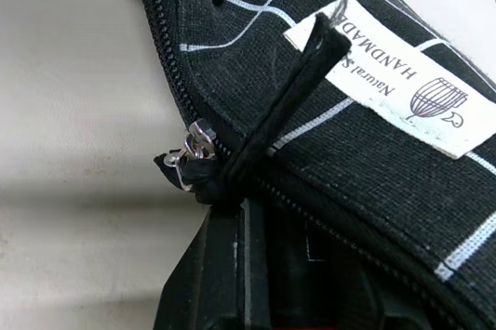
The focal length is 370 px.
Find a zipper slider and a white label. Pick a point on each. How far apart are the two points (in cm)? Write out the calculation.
Zipper slider: at (198, 146), depth ≈ 8.3 cm
White label: at (384, 73), depth ≈ 8.8 cm
Difference across the image ≈ 4.7 cm
Depth difference = 8.8 - 8.3 = 0.5 cm
Total distance = sqrt(difference across the image^2 + depth difference^2) = sqrt(4.7^2 + 0.5^2) = 4.7 cm
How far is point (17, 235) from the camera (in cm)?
11.2
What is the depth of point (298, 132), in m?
0.077
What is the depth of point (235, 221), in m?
0.072
